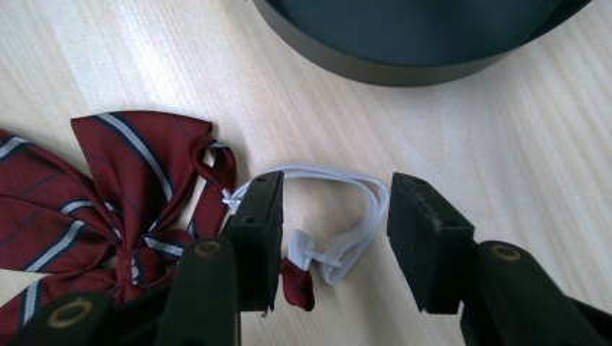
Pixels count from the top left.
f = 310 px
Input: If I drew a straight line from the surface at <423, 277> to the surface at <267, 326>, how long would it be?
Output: 9.2 cm
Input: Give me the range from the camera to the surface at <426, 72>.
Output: 11.2 cm
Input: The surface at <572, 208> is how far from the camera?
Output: 13.3 cm
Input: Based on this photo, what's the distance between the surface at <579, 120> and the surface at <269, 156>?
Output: 13.3 cm
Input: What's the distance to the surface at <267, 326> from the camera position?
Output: 14.2 cm
